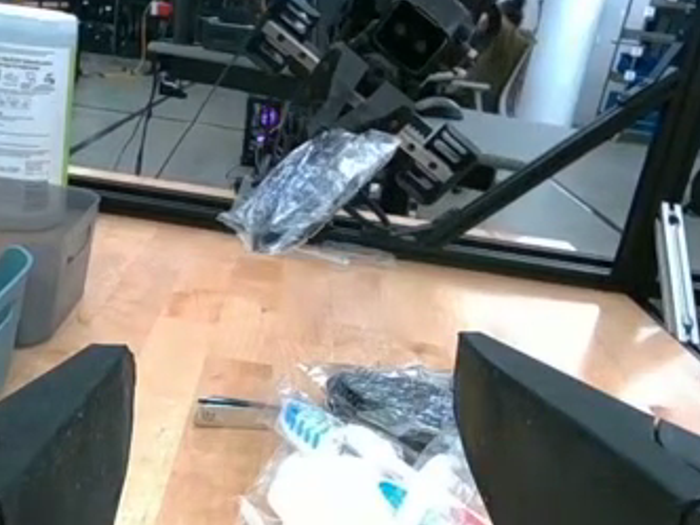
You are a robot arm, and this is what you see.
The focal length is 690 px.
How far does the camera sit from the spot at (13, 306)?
371 mm
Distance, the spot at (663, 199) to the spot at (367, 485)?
547 mm
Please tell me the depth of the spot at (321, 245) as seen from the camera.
751 mm
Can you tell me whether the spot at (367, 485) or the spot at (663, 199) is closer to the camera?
The spot at (367, 485)
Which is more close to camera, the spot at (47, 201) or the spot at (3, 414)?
The spot at (3, 414)
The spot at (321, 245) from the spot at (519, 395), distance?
664 mm
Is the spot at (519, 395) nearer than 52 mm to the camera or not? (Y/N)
N
